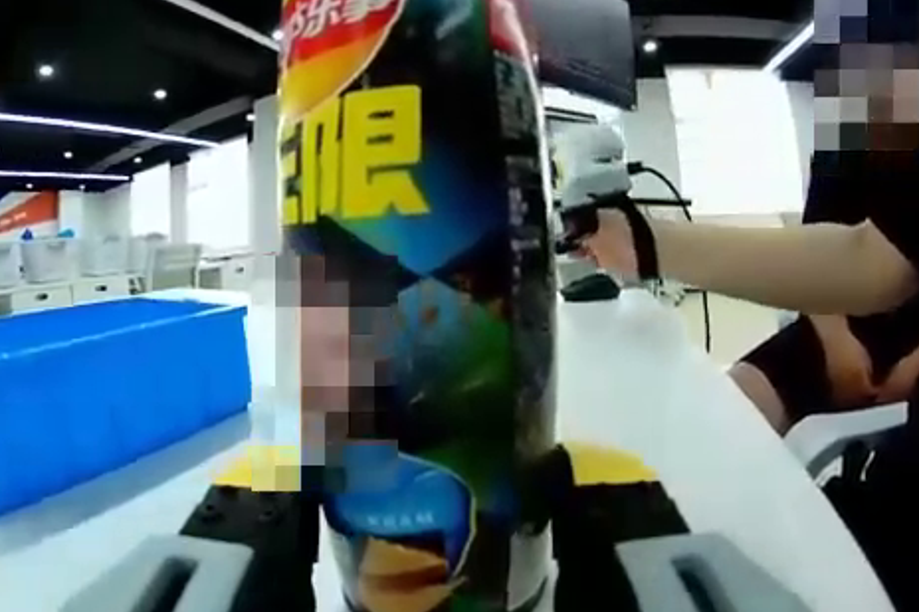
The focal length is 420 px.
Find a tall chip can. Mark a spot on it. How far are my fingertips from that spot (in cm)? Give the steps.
Where the fingertips would meet: pixel (429, 413), depth ≈ 12.4 cm
Tall chip can: pixel (414, 173), depth ≈ 6.3 cm
Forward = object depth - fingertip depth = 6.3 - 12.4 = -6.1 cm
Right of the fingertips ≈ -0.1 cm
Down from the fingertips ≈ -6.2 cm
Distance = sqrt(forward^2 + right^2 + down^2) = sqrt((-6.1)^2 + (-0.1)^2 + (-6.2)^2) = 8.7 cm
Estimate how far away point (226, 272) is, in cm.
274.2
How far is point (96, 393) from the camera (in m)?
0.149
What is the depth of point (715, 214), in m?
3.657
